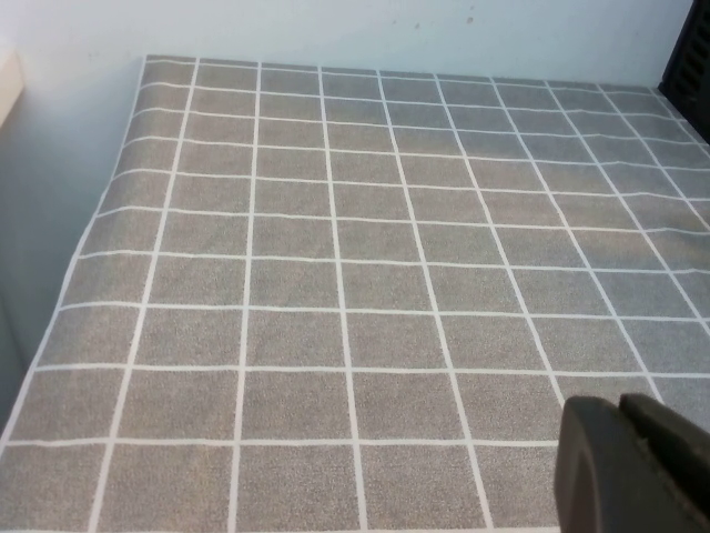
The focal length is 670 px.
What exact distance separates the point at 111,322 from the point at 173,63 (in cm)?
30.2

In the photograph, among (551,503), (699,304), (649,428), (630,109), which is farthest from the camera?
(630,109)

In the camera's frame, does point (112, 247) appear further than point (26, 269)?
No

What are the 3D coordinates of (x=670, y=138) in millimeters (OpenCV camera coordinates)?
(263, -113, 556)

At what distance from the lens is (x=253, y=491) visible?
0.878 ft

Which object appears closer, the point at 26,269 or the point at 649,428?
the point at 649,428

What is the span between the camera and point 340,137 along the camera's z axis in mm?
496

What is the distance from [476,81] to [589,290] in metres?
0.278

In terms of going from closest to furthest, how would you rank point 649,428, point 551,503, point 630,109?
point 649,428
point 551,503
point 630,109

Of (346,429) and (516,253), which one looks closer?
(346,429)

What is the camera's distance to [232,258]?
375 millimetres

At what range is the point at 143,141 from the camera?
45.8 centimetres

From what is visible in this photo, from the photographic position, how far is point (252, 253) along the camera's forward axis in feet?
1.249

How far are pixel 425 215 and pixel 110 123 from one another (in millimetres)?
320

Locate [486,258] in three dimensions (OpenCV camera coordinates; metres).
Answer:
(0.081, -0.010, 0.402)

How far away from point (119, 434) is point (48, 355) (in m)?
0.058

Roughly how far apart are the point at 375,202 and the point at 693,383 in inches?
8.23

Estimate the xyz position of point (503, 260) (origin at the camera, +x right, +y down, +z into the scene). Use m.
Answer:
(0.091, -0.009, 0.402)

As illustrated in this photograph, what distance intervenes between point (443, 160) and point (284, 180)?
0.120m

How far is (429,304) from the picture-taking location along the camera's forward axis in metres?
0.364

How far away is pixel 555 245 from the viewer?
42.0 centimetres

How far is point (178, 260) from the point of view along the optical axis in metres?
0.369

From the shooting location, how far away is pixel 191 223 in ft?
1.296
